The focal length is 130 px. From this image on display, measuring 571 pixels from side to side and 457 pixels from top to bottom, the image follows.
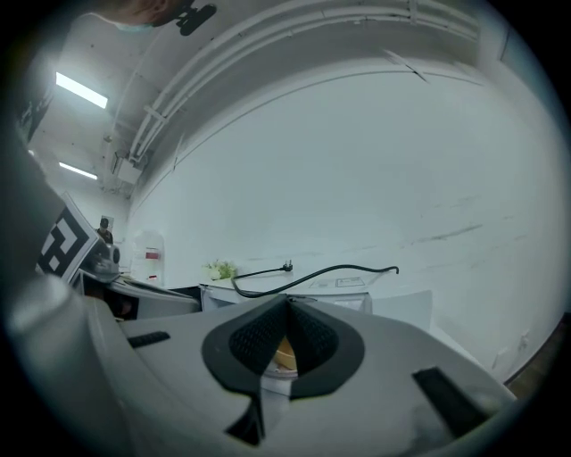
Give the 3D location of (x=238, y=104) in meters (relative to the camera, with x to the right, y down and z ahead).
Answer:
(-0.491, -1.279, 1.084)

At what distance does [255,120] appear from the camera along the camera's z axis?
2.869ft

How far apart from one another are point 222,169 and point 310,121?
675 millimetres

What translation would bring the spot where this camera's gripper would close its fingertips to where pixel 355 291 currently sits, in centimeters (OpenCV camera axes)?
(10.6, 3.9, 6.2)

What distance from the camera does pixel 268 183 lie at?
0.68 meters

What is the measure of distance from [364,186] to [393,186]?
120 millimetres

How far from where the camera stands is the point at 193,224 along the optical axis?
92.7cm

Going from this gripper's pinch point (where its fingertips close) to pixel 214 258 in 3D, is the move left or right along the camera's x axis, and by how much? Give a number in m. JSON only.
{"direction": "left", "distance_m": 0.418}

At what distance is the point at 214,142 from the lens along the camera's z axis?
1068 mm

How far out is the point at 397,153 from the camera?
1.453 ft

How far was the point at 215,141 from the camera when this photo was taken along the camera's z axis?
1064mm

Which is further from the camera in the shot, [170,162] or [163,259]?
[170,162]

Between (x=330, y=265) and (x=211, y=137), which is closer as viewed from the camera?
(x=330, y=265)

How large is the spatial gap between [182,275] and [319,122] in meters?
1.43

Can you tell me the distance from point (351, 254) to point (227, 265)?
1.692 feet

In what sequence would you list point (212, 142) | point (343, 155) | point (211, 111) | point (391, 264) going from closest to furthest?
point (391, 264)
point (343, 155)
point (212, 142)
point (211, 111)

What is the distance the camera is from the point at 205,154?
3.564ft

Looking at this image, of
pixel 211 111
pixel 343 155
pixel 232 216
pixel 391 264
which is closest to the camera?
pixel 391 264

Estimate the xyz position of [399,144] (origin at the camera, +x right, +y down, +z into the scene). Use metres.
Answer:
(0.513, -0.373, 0.443)

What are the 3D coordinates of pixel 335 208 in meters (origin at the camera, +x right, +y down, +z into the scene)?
(0.200, -0.073, 0.514)

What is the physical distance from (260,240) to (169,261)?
1141mm

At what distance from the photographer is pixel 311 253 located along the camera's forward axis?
516mm

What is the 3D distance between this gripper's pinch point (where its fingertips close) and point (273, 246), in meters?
0.49

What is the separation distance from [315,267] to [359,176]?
41.1cm

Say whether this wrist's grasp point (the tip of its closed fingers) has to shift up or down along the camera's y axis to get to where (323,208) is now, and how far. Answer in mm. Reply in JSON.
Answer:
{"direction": "up", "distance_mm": 128}

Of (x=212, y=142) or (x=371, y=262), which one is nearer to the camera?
(x=371, y=262)

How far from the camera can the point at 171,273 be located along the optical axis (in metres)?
1.00
